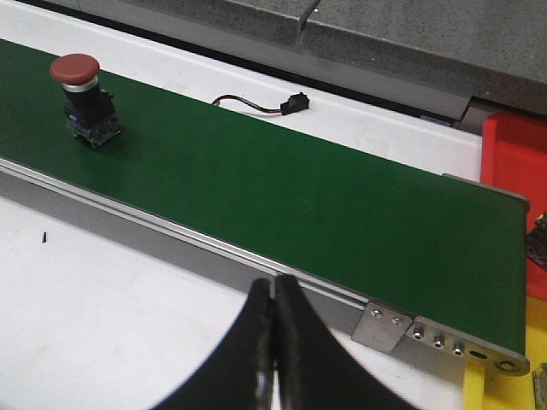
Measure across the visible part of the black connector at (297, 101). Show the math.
Actual span ≈ 4.0 cm
Edges: (280, 107), (308, 99)
Span in the image = √((308 - 280)² + (107 - 99)²) = 29 px
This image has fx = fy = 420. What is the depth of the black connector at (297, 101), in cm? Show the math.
Distance = focal length · actual span / span in the image = 420 · 4.0 / 29 = 57.9 cm
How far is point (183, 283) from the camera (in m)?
0.38
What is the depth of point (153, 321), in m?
0.36
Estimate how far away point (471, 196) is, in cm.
37.8
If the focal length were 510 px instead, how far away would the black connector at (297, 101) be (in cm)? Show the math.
Distance = focal length · actual span / span in the image = 510 · 4.0 / 29 = 70.3 cm
